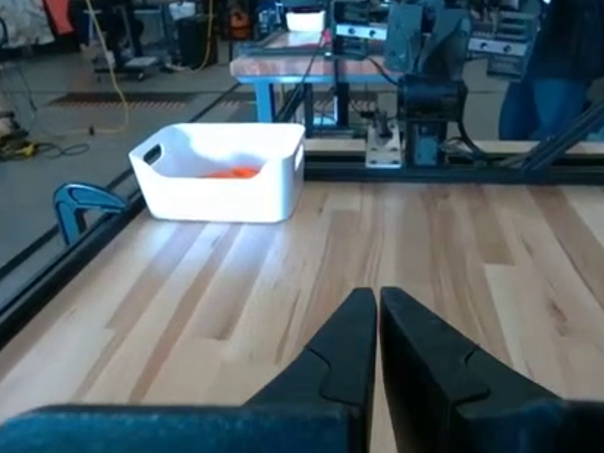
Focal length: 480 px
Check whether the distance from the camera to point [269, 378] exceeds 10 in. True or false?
True
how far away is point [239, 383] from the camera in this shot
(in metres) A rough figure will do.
Maybe 0.35 m.
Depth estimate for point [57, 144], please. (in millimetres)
It's roughly 3765 mm from the lens.
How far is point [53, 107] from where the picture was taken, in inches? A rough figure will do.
185 in, roughly.
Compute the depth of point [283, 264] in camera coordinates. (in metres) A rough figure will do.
Close to 0.49 m.
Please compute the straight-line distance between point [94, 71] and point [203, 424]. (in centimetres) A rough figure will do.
Somewhere around 631 cm.
